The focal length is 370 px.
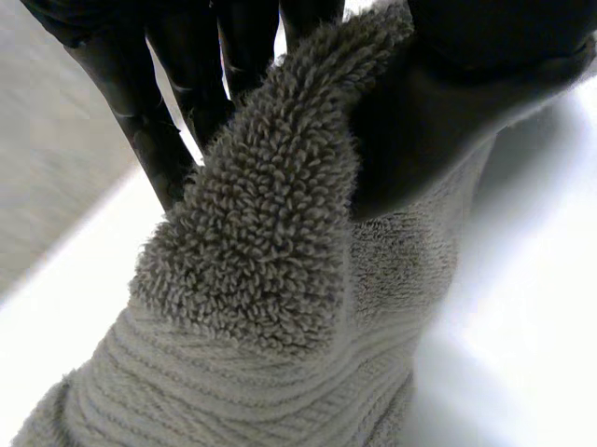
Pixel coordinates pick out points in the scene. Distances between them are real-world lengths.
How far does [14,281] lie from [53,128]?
0.259 m

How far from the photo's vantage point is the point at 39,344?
18.52 inches

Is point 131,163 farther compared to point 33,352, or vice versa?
point 131,163

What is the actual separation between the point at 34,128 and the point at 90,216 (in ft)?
0.532

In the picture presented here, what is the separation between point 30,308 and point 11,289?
8.8cm

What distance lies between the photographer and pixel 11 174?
0.561m

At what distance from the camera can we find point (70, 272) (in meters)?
0.561

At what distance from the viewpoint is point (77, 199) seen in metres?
0.625

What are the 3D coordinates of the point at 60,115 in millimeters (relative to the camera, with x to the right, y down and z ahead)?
(-382, -179, 579)

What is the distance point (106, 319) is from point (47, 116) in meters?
0.356

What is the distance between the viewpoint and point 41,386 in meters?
0.411

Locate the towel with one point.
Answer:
[270, 242]

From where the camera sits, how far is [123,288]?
1.529 feet

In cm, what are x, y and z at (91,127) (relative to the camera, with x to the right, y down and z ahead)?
(-34.9, -16.8, 61.1)

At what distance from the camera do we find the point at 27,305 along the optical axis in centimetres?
55.5

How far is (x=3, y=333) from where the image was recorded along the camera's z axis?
1.760ft
